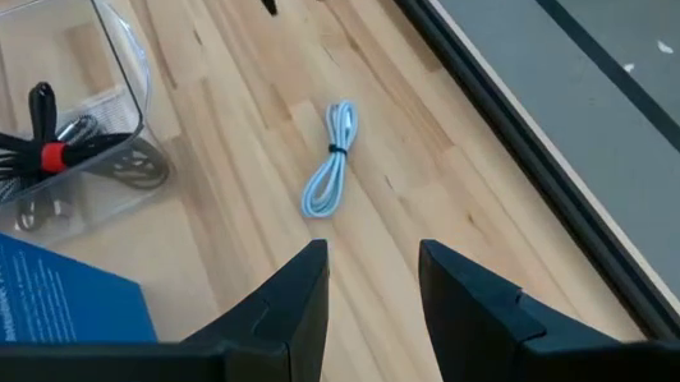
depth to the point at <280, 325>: 6.3cm
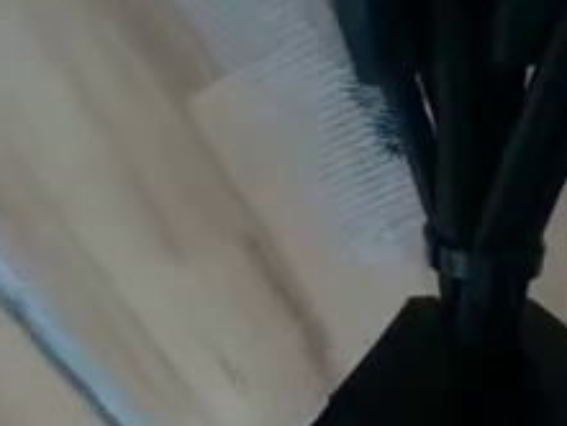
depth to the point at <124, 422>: 34.6cm
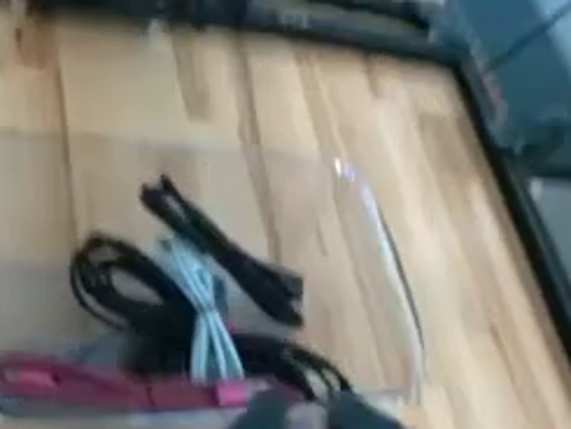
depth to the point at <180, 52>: 61.5cm
